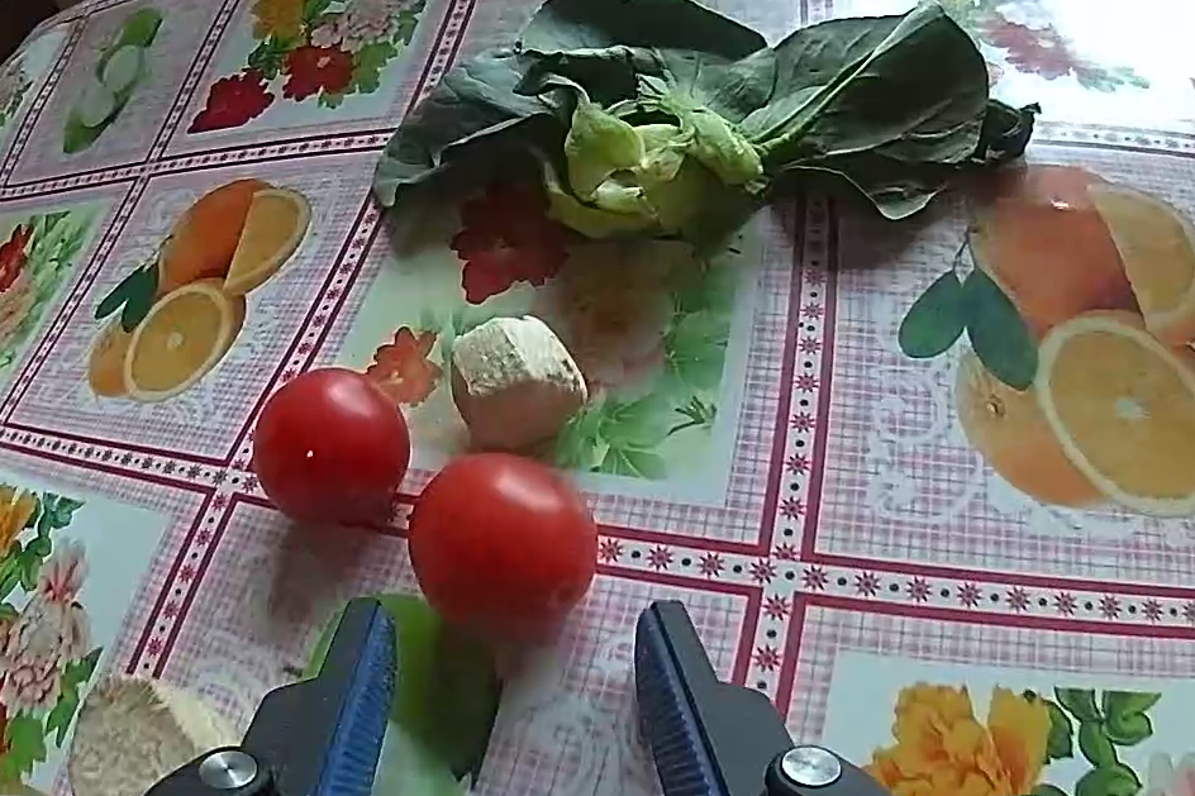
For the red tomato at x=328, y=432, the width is 1.2 inches.
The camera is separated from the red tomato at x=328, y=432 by 5.7 inches.
